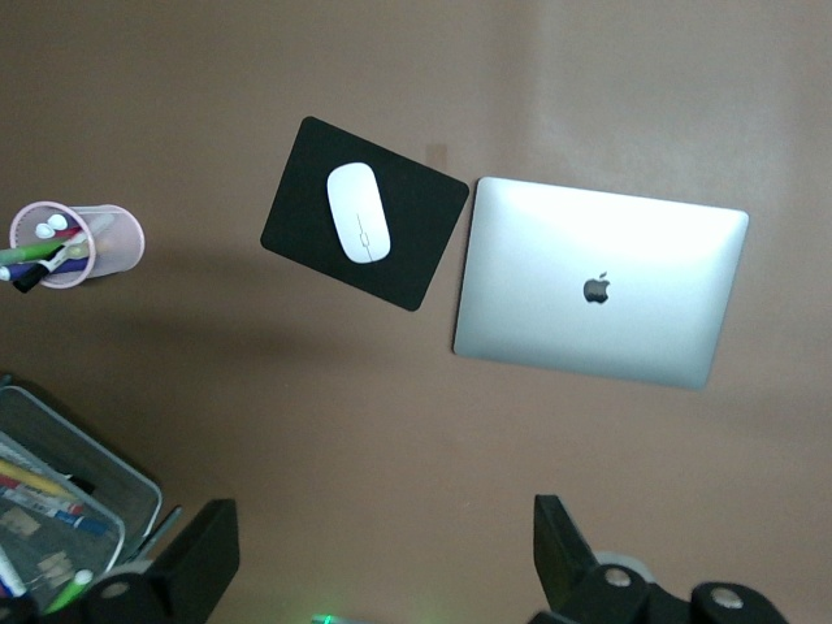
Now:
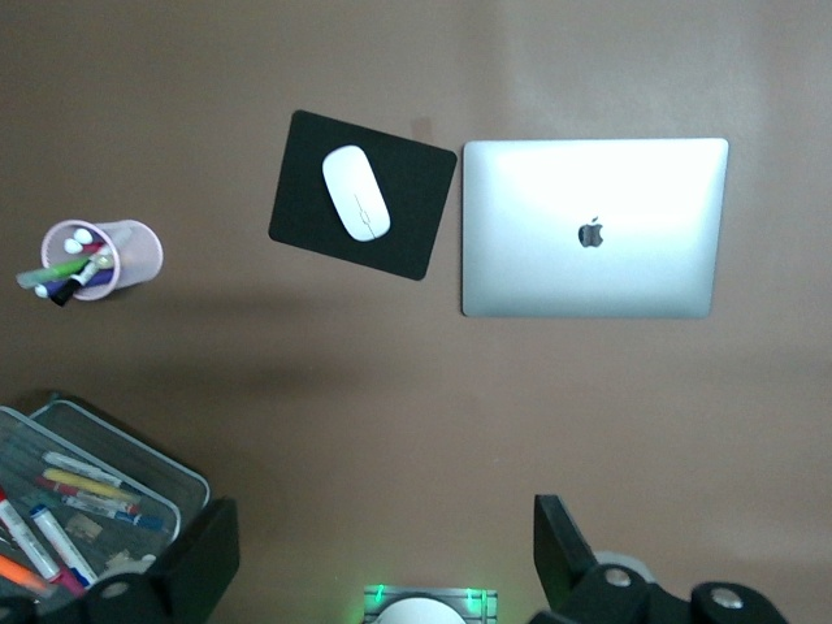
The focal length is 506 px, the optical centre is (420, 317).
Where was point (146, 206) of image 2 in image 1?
[132, 192]
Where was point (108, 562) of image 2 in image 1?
[42, 562]
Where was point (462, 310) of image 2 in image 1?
[452, 347]
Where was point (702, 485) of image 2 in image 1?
[672, 556]
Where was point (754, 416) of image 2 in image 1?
[734, 494]
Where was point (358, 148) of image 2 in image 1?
[367, 166]
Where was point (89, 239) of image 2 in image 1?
[63, 225]
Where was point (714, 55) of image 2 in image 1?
[747, 125]
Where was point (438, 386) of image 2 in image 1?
[417, 422]
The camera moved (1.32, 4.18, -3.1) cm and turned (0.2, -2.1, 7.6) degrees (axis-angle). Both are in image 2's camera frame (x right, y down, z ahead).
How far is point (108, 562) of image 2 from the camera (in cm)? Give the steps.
In image 1: (42, 562)
Lens distortion: small
With the camera's turn undone = (42, 562) rotated by (-0.2, 2.1, -7.6) degrees = (104, 604)
Shift in y = 604 − 562 = 42 px
Pixels from centre = 604 − 317 = 287 px
Depth = (focal length × move down − pixels from centre × move ahead) / shift = (506 × 4.18 − 287 × (-3.1)) / 42 = (2115.08 − (-889.7)) / 42 = 3004.78 / 42 = 71.5 cm
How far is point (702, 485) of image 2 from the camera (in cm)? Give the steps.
In image 1: (672, 556)
Lens distortion: small
With the camera's turn undone = (672, 556) rotated by (-0.2, 2.1, -7.6) degrees = (726, 526)
Shift in y = 526 − 485 = 41 px
Pixels from centre = 526 − 317 = 209 px
Depth = (focal length × move down − pixels from centre × move ahead) / shift = (506 × 4.18 − 209 × (-3.1)) / 41 = (2115.08 − (-647.9)) / 41 = 2762.98 / 41 = 67.4 cm
